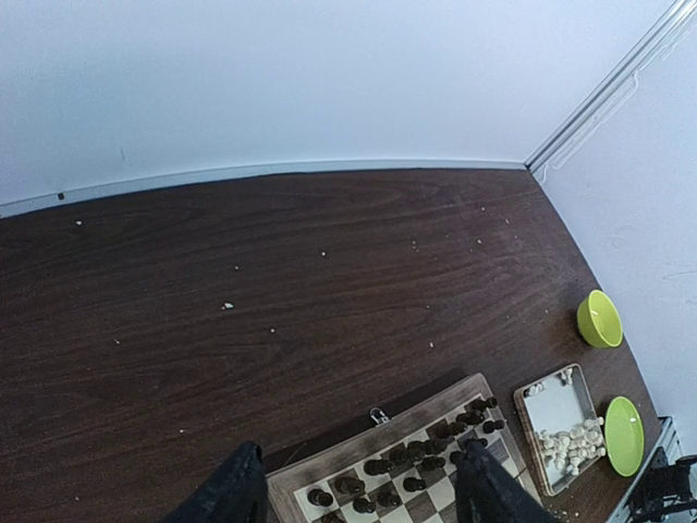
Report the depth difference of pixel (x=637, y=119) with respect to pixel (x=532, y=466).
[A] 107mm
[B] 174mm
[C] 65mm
B
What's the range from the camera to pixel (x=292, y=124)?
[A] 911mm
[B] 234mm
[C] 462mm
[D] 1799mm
C
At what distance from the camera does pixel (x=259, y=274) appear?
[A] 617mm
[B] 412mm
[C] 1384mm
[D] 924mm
B
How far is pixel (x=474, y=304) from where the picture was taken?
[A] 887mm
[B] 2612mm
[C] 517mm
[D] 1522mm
C
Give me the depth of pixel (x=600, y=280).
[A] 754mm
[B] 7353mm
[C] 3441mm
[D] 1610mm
A
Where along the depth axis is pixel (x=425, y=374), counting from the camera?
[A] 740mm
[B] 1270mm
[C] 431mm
C
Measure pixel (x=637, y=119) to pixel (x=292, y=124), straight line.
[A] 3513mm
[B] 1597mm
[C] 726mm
C
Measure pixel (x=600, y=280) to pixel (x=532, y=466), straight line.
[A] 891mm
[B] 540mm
B
